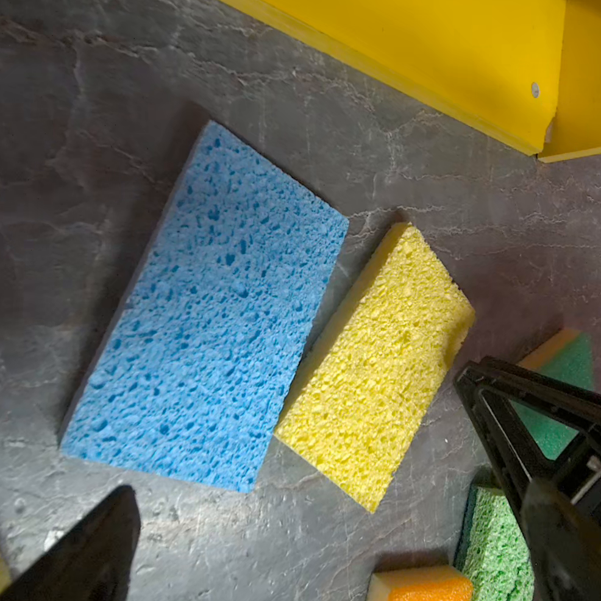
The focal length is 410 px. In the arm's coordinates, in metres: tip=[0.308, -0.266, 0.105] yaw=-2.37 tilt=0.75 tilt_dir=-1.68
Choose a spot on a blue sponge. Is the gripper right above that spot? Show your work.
Blue sponge: pixel (213, 314)
Going straight down, the gripper lands at: (211, 405)
Offset right in the picture: about 0.002 m
Offset up in the picture: about 0.033 m
Picture right, in the arm's axes = (cos(yaw), sin(yaw)) = (cos(-2.37), sin(-2.37)) = (-0.717, -0.697)
Picture up, in the arm's axes = (-sin(yaw), cos(yaw)) = (0.697, -0.717)
Move = offset right * picture right + offset up * picture up = 0.002 * (-0.717, -0.697) + 0.033 * (0.697, -0.717) = (0.022, -0.025) m
New position = tip + move = (0.308, -0.266) + (0.022, -0.025) = (0.330, -0.291) m
Distance to move = sqrt(0.022^2 + (-0.025)^2) = 0.033 m
Lined up (within 0.02 m)? 0.033 >= 0.02, so no
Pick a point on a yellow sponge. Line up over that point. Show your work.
Yellow sponge: pixel (374, 364)
Going straight down, the gripper lands at: (211, 405)
Offset right in the picture: about 0.084 m
Offset up in the picture: about 0.003 m
Picture right, in the arm's axes = (cos(yaw), sin(yaw)) = (cos(-2.37), sin(-2.37)) = (-0.717, -0.697)
Picture up, in the arm's axes = (-sin(yaw), cos(yaw)) = (0.697, -0.717)
Move = offset right * picture right + offset up * picture up = 0.084 * (-0.717, -0.697) + 0.003 * (0.697, -0.717) = (-0.058, -0.061) m
New position = tip + move = (0.308, -0.266) + (-0.058, -0.061) = (0.250, -0.327) m
Distance to move = sqrt((-0.058)^2 + (-0.061)^2) = 0.084 m
Already lined up (within 0.02 m)? 0.084 >= 0.02, so no
